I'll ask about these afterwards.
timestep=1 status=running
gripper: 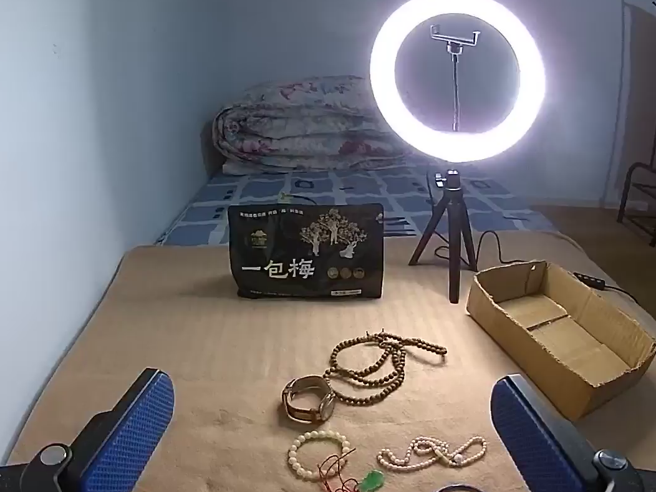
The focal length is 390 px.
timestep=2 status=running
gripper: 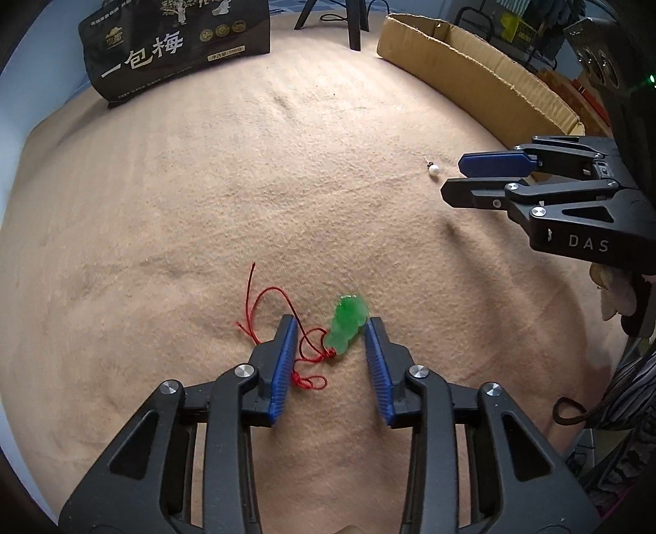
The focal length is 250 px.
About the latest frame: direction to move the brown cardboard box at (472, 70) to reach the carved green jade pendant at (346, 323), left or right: left
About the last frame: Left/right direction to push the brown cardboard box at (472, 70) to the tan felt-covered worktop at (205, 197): left.
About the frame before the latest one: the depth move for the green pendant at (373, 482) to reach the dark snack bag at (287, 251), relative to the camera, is farther
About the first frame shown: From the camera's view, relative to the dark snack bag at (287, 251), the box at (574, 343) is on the right.
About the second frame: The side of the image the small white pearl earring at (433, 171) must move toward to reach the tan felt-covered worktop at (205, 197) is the left.
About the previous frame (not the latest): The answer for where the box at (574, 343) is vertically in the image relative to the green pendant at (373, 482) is up.
